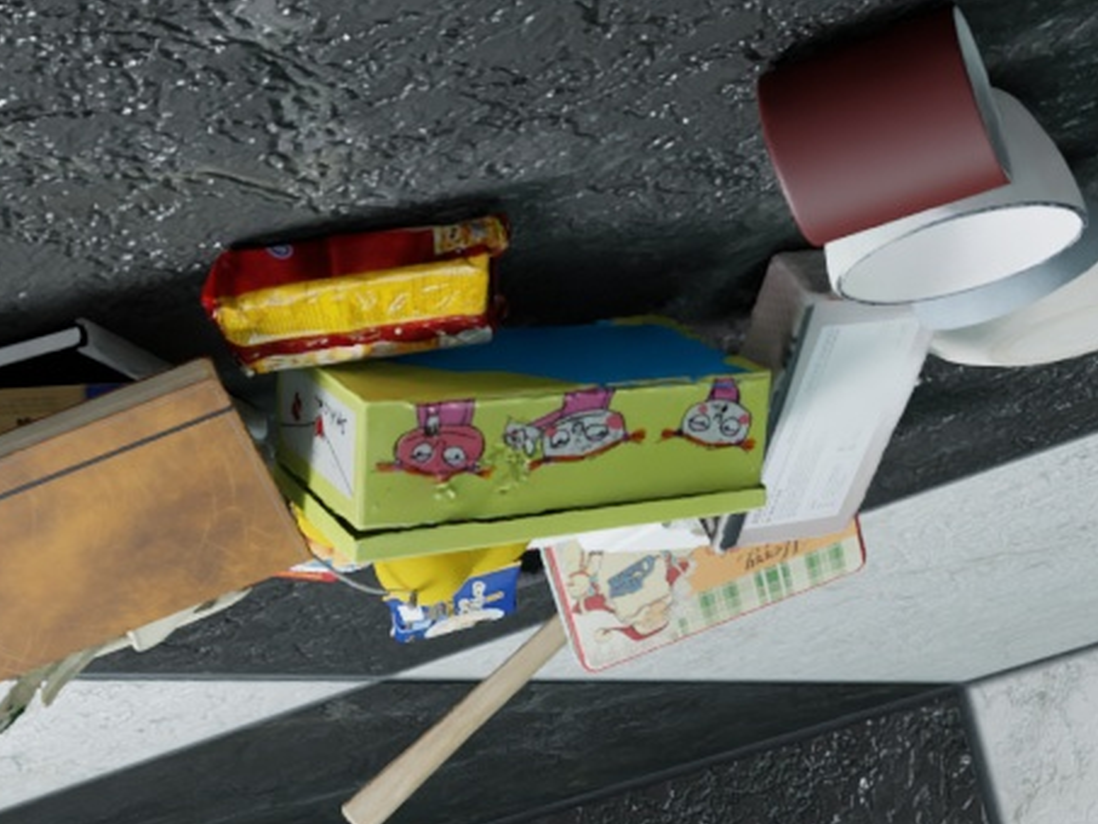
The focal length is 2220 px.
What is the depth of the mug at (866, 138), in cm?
89.9
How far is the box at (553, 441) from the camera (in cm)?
108.8
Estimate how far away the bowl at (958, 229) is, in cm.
98.7
